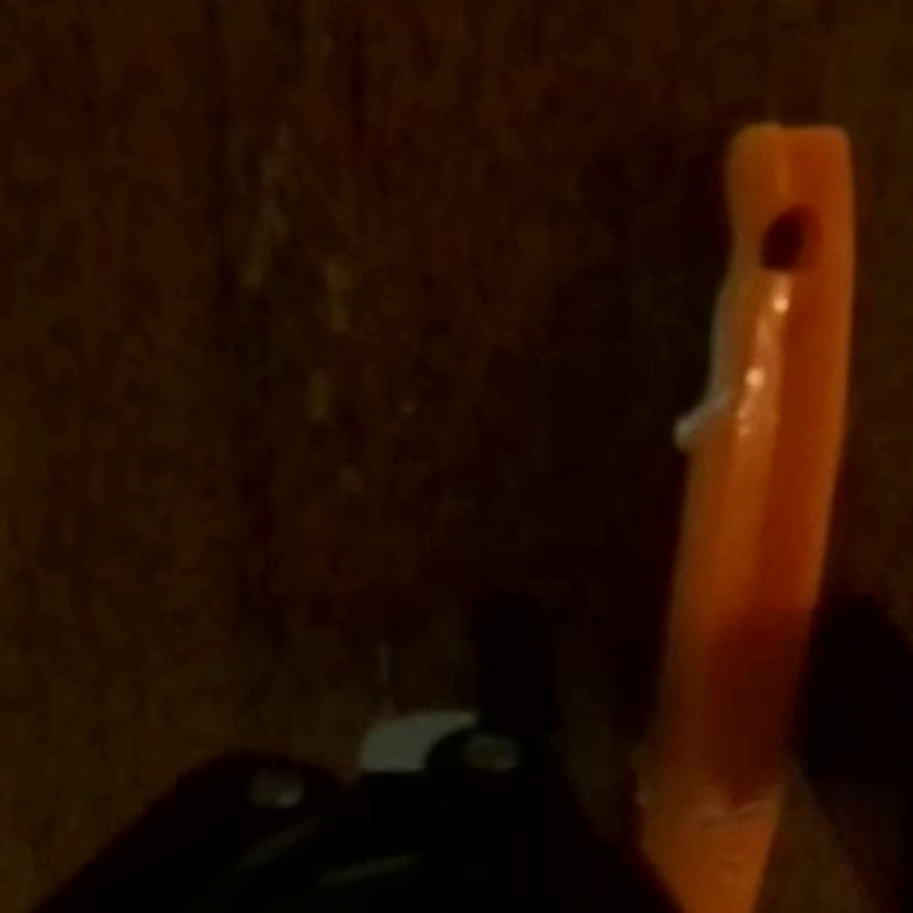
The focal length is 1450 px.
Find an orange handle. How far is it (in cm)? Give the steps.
Pixel: (767, 494)
Edges: (680, 536), (825, 560)
Apparent span = √((825 − 680)² + (560 − 536)²) = 147 px
Physical span ≈ 1.6 cm
Distance = focal length × physical span / apparent span = 1450 × 1.6 / 147 = 15.8 cm
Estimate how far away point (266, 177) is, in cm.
15.8
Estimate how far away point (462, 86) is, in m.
0.156
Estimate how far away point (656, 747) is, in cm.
16.5
